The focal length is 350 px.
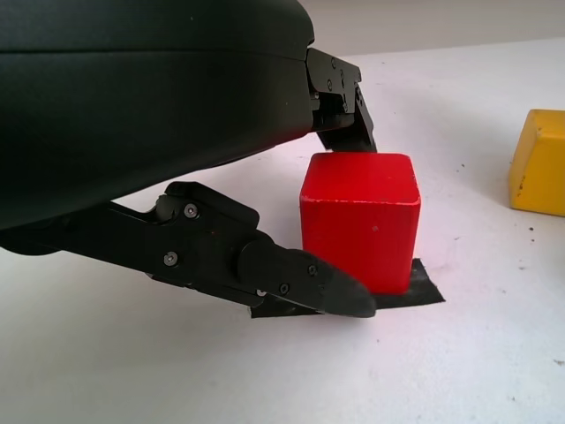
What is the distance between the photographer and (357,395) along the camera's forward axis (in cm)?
12.4

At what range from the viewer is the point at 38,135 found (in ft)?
0.152

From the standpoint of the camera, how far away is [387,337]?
0.141 meters

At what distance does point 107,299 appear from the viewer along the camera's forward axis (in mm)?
172

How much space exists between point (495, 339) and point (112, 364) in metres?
0.157

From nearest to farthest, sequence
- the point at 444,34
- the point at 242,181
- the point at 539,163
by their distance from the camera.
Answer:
the point at 539,163 < the point at 242,181 < the point at 444,34

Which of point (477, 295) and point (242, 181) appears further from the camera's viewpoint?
point (242, 181)

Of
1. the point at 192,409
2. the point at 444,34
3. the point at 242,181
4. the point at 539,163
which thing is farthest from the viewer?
the point at 444,34

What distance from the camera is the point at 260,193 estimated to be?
236mm

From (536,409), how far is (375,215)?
0.084 m

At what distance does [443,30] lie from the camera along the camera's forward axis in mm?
481

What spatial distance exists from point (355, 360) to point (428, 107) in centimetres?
27.4

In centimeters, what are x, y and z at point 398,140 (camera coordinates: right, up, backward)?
(9.5, 5.6, -28.1)

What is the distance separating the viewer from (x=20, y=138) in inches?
1.79

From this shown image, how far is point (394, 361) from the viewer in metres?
0.133

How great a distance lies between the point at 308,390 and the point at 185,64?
11.8cm

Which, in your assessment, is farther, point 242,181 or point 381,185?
point 242,181

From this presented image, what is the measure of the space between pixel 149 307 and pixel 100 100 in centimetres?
13.7

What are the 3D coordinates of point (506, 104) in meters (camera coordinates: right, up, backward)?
(0.210, 0.097, -0.320)

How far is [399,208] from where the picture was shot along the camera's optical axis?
0.127 meters

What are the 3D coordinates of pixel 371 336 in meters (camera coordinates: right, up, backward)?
(0.037, -0.053, -0.143)

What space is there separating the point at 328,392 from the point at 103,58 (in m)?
0.125

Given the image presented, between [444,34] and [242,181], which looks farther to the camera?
[444,34]
